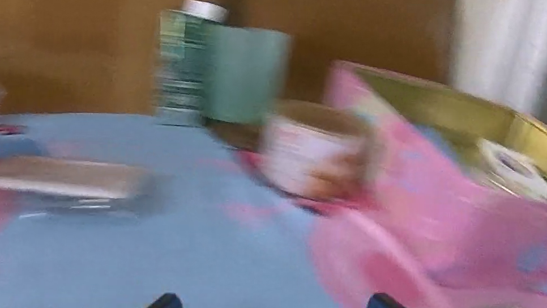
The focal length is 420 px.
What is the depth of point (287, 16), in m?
0.474
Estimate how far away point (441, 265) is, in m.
0.253
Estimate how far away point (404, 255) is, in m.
0.271
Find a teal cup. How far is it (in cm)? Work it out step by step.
Pixel: (247, 60)
Endpoints: (241, 123), (250, 28)
Span in pixels = √((250 - 241)² + (123 - 28)²) = 95 px
Actual span ≈ 10.1 cm
Distance = focal length × actual span / span in pixels = 420 × 10.1 / 95 = 44.7 cm
